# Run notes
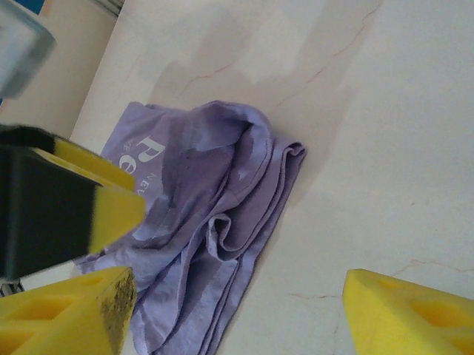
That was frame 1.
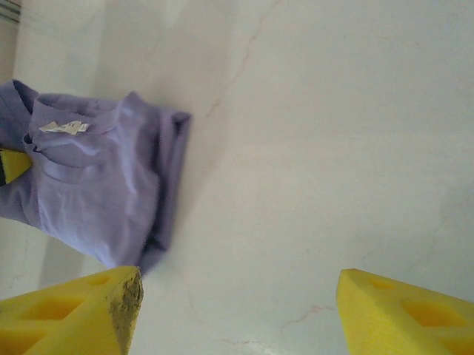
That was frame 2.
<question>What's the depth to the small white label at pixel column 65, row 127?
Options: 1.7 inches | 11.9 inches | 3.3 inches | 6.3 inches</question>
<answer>11.9 inches</answer>
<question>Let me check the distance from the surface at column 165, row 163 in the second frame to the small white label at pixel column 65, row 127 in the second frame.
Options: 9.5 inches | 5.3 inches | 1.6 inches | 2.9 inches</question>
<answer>5.3 inches</answer>
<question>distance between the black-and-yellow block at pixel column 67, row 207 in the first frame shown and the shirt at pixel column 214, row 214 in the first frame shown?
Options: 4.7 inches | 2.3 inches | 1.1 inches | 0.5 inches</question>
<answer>4.7 inches</answer>
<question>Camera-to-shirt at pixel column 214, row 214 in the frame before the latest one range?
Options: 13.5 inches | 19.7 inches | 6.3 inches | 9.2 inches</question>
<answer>9.2 inches</answer>
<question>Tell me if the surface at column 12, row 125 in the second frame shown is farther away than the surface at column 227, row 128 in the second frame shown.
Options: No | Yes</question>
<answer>Yes</answer>
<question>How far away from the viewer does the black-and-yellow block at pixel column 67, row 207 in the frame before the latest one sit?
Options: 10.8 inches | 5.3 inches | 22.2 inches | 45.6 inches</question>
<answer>5.3 inches</answer>
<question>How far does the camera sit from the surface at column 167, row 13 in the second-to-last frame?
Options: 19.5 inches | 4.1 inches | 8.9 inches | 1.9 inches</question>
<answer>19.5 inches</answer>
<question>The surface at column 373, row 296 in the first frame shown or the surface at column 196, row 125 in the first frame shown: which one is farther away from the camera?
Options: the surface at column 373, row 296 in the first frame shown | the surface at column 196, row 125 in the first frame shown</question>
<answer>the surface at column 196, row 125 in the first frame shown</answer>
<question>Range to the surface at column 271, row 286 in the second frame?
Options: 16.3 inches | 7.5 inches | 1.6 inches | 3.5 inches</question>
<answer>7.5 inches</answer>
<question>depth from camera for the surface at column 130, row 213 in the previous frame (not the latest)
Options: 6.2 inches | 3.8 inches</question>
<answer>6.2 inches</answer>
